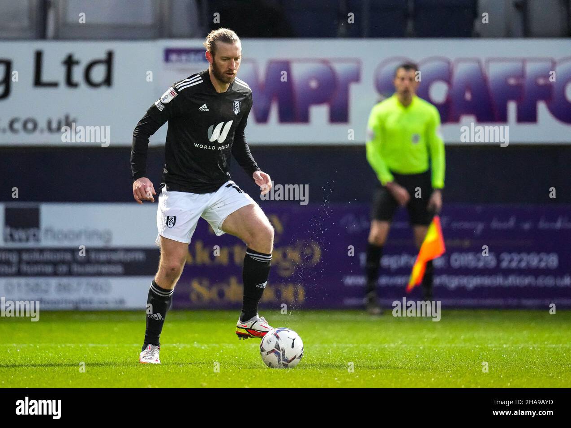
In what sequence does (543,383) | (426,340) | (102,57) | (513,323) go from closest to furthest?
(543,383)
(426,340)
(513,323)
(102,57)

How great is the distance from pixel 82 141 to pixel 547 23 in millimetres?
5976

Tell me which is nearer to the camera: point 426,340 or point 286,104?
point 426,340

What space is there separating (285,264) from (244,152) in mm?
8685

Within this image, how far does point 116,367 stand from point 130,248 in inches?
405

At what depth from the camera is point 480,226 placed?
811 inches

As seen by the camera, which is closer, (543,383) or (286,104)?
(543,383)

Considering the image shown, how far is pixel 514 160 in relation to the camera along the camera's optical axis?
22439 millimetres

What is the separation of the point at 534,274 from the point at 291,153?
3.65 metres

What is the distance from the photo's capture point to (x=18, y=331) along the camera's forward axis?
16405 mm

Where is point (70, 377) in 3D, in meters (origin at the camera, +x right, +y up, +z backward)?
(-1.17, -0.89, -9.68)

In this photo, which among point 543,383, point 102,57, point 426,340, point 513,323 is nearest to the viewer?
point 543,383

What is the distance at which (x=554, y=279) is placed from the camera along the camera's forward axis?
20.7 metres

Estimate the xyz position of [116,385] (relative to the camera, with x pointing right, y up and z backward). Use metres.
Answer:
(-0.86, -0.87, -9.02)

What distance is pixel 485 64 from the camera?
21.5 m

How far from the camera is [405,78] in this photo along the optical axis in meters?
20.0

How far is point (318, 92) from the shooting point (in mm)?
21719

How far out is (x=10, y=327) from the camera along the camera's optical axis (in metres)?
17.4

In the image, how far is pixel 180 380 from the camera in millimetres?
9343

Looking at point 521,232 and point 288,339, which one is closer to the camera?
point 288,339

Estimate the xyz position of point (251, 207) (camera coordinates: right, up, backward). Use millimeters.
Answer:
(-212, 40, -10961)

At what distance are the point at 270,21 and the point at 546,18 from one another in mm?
3447

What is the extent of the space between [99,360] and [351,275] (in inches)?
377
